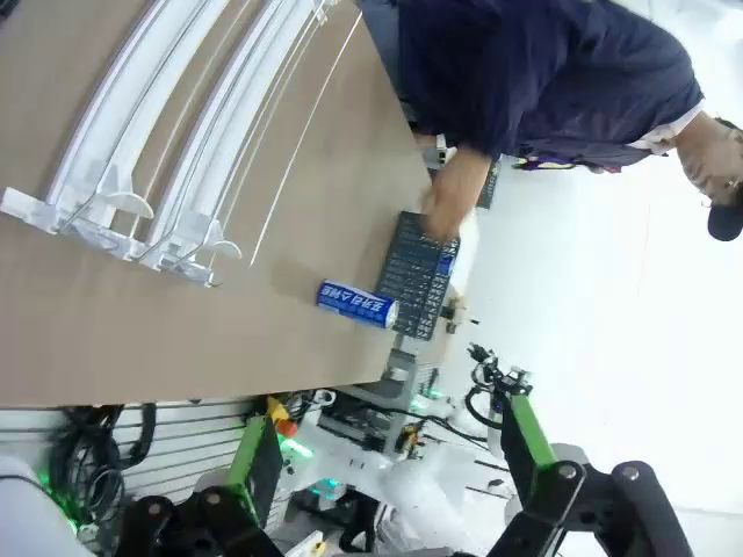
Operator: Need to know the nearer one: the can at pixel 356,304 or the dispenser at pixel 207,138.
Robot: dispenser
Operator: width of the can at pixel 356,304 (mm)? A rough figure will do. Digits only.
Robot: 51
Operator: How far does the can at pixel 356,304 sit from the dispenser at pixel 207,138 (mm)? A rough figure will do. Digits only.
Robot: 403
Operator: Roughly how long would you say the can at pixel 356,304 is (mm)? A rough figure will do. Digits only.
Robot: 138
